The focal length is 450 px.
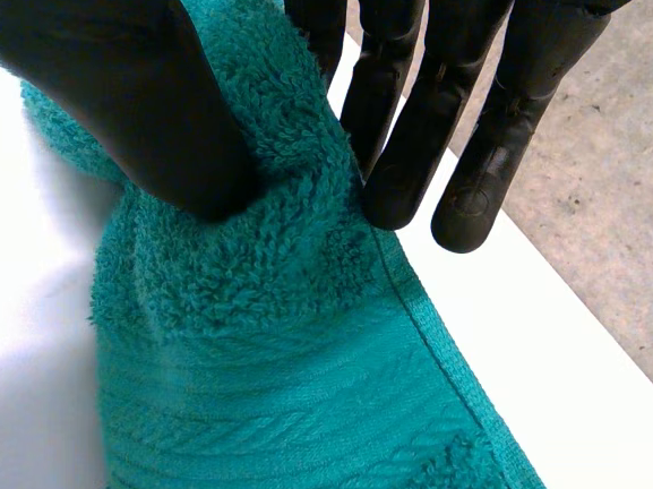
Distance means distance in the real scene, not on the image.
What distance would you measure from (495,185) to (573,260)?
21.50 inches

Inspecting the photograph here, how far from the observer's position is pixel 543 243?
23.71 inches

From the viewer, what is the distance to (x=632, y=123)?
53.2cm

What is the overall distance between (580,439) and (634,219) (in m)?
0.350

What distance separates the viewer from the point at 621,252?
55.2cm

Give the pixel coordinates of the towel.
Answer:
[273,345]

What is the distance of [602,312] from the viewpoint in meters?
0.571

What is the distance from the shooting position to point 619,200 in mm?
548

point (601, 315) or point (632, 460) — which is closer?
point (632, 460)

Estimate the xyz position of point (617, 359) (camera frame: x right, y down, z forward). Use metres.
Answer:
(0.332, 0.131, 0.508)

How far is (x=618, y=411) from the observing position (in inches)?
15.54

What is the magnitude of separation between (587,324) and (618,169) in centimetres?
19.5

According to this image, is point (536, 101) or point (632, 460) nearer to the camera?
point (536, 101)

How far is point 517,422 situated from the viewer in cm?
26.9

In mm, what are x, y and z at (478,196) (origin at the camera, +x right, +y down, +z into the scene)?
(39, -13, 116)

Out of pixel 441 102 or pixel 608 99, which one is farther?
pixel 608 99

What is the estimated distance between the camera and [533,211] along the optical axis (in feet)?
1.987

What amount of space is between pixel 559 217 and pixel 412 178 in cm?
55.0
